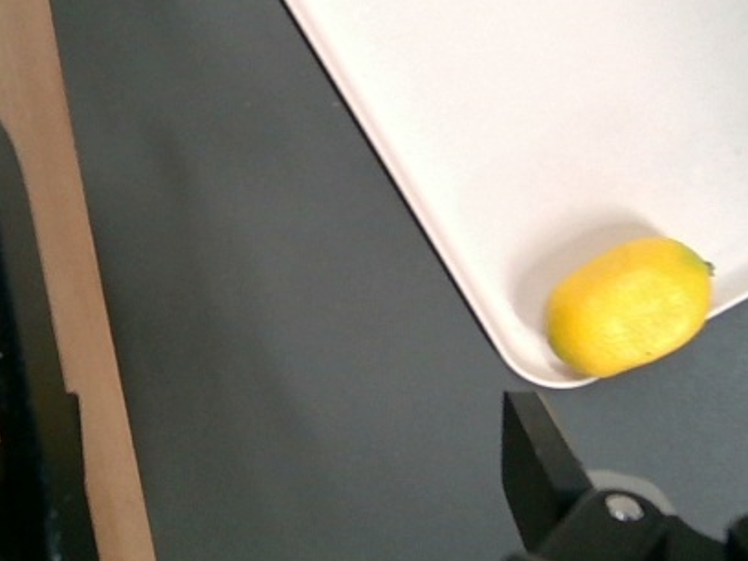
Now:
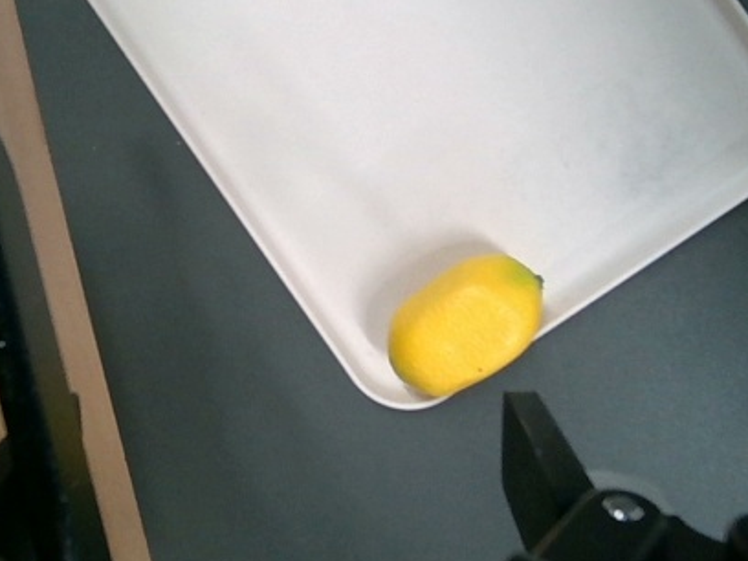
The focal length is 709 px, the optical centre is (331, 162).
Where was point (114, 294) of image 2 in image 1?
[258, 252]
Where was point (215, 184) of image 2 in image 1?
[372, 147]
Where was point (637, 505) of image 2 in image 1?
on the gripper
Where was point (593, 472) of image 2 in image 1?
[735, 464]
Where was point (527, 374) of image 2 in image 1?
[676, 362]
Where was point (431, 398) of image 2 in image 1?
[582, 378]
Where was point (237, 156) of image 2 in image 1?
[397, 121]
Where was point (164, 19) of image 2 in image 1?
out of view
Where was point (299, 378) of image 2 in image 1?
[442, 349]
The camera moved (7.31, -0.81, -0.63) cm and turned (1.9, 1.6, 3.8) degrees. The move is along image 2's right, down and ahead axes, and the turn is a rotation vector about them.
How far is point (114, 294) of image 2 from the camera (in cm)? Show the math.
In image 1: (258, 252)
Lens distortion: small
Without the rotation = (258, 252) rotated by (-1.9, -1.6, -3.8) degrees = (245, 282)
Disparity in x = 245 - 114 = 131 px
Pixels from centre = 245 - 331 = -86 px
Depth = (focal length * move right - pixels from centre * move ahead) / disparity = (709 * 7.31 - (-86) * (-0.63)) / 131 = (5182.79 - 54.18) / 131 = 5128.61 / 131 = 39.1 cm
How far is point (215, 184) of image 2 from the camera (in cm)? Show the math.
In image 1: (372, 147)
Lens distortion: small
Without the rotation = (372, 147) rotated by (-1.9, -1.6, -3.8) degrees = (352, 168)
Disparity in x = 352 - 215 = 137 px
Pixels from centre = 352 - 331 = 21 px
Depth = (focal length * move right - pixels from centre * move ahead) / disparity = (709 * 7.31 - 21 * (-0.63)) / 137 = (5182.79 - (-13.23)) / 137 = 5196.02 / 137 = 37.9 cm
